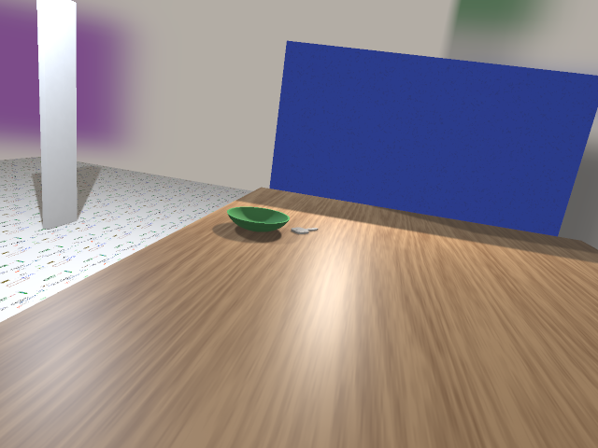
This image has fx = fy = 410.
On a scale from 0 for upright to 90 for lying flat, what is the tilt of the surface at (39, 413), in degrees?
90 deg.

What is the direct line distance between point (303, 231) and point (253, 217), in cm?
10.1 centimetres.

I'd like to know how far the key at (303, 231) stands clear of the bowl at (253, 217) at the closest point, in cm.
1.6 centimetres.

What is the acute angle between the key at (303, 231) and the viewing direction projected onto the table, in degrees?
47 deg.

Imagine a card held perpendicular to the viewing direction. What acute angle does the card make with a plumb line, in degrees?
15 deg.

